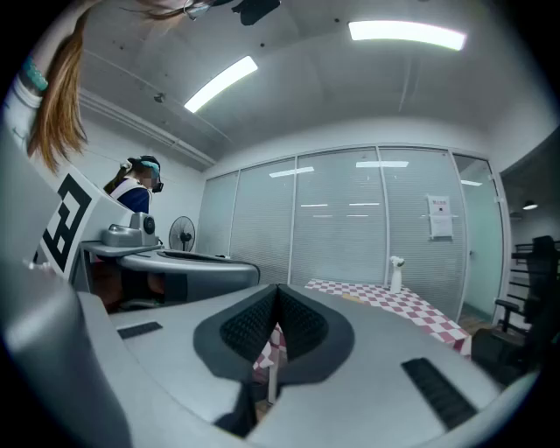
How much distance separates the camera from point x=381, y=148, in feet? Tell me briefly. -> About 4.2 feet.
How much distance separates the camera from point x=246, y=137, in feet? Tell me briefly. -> About 7.8 feet.
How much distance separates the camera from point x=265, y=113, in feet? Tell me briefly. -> About 7.3 feet.
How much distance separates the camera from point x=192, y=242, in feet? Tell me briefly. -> About 7.7 feet.
